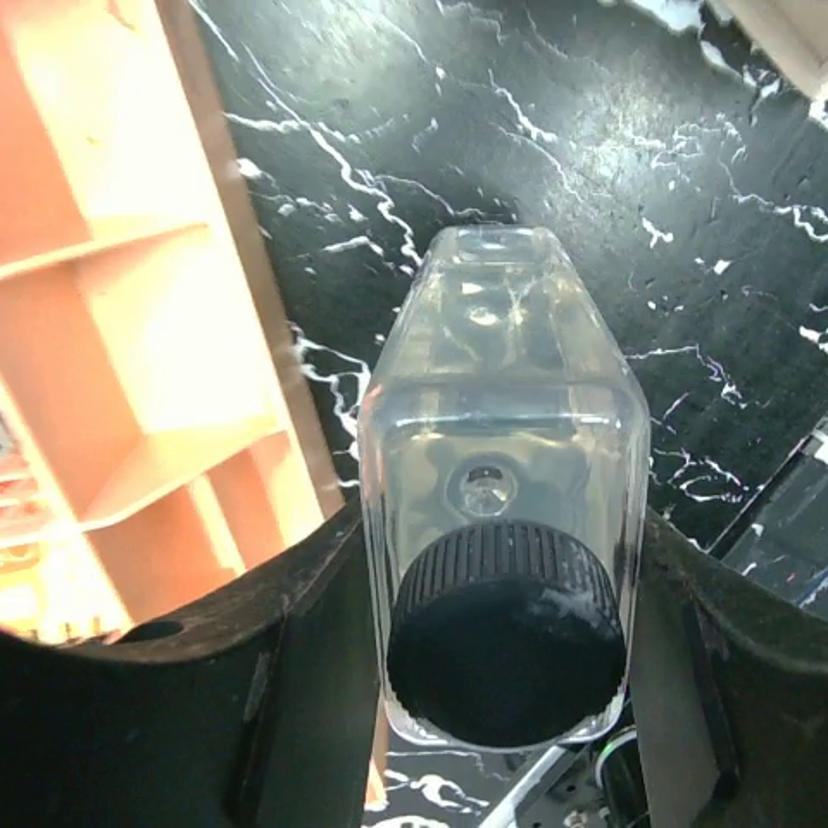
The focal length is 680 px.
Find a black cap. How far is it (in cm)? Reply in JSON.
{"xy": [506, 639], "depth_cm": 9.6}
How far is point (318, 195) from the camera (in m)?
0.260
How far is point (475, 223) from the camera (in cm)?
27.3
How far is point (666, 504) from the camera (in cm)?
34.9
